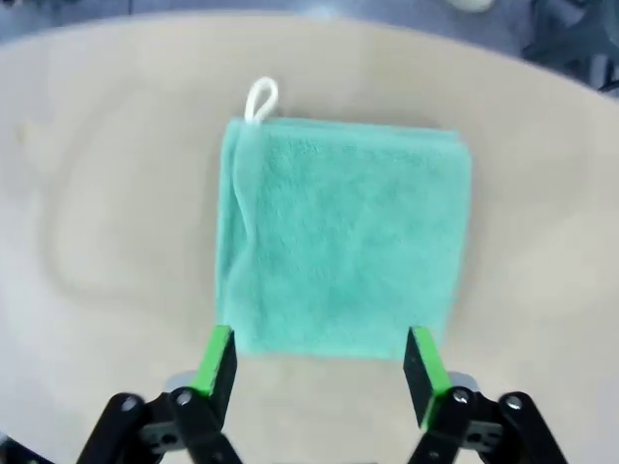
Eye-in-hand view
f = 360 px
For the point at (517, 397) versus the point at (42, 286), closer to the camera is the point at (517, 397).
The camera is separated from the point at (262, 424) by 31.7 cm.
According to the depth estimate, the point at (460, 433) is 7.8 cm from the camera.
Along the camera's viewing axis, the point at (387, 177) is 23.2 cm out.
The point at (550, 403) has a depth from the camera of 29.0 cm.
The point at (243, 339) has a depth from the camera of 27.0 cm.
